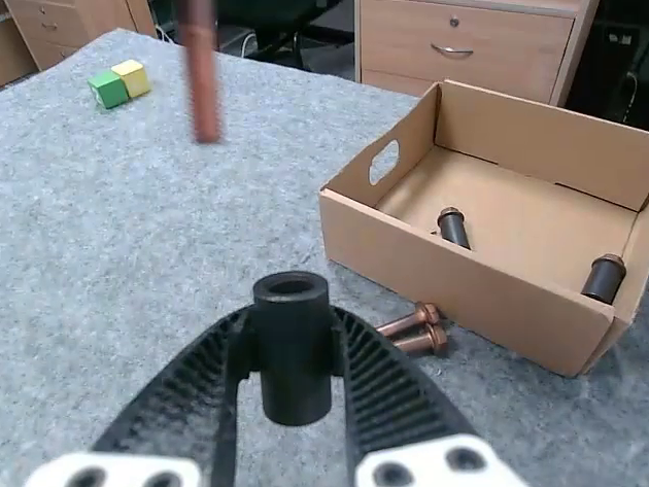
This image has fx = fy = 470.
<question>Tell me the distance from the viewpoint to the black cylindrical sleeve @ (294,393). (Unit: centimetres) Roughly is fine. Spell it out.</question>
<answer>thirteen centimetres</answer>
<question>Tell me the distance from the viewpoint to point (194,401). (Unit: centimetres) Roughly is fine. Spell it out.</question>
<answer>nine centimetres</answer>
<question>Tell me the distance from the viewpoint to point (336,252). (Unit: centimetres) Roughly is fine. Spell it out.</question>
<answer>thirty-three centimetres</answer>
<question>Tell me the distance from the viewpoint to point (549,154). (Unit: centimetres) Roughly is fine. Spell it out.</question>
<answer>thirty-seven centimetres</answer>
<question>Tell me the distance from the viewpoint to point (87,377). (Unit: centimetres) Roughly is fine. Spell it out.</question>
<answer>twenty-nine centimetres</answer>
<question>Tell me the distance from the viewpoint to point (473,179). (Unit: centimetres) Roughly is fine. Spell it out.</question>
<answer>thirty-nine centimetres</answer>
